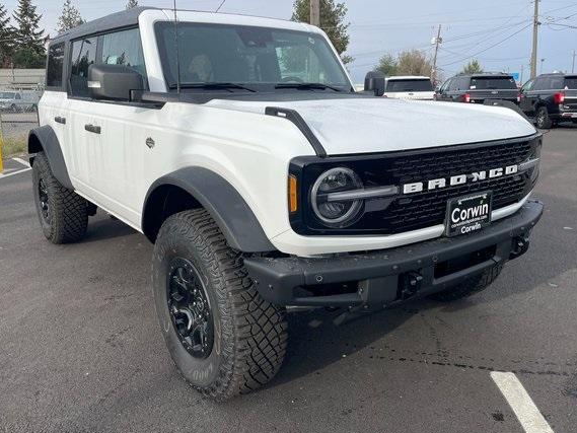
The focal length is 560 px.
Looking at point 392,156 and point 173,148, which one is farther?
point 173,148

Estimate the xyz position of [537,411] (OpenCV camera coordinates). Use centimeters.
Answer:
(118, 92, 263)

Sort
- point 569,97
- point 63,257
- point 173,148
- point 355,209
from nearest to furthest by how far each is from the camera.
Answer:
1. point 355,209
2. point 173,148
3. point 63,257
4. point 569,97

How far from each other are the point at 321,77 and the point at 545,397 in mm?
2562

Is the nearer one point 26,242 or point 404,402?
point 404,402

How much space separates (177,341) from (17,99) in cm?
3285

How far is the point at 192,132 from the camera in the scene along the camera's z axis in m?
2.80

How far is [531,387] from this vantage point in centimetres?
282

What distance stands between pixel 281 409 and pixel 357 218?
1.03 meters

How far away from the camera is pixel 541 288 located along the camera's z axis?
4106 mm

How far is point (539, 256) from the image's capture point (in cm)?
481

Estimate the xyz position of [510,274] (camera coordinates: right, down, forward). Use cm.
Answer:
(175, 46, 438)

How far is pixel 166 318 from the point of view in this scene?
299 centimetres

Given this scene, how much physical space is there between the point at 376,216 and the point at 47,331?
2329mm

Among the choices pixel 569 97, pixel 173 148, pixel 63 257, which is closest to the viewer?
pixel 173 148

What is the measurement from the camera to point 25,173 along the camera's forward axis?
9.90 metres

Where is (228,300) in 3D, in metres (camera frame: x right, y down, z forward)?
(-0.26, 0.37, 2.42)

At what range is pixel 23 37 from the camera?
73.1m

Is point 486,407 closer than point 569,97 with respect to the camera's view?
Yes

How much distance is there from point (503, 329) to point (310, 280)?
1.83m

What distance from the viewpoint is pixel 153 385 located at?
113 inches

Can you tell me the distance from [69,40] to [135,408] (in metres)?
3.41

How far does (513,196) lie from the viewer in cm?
303
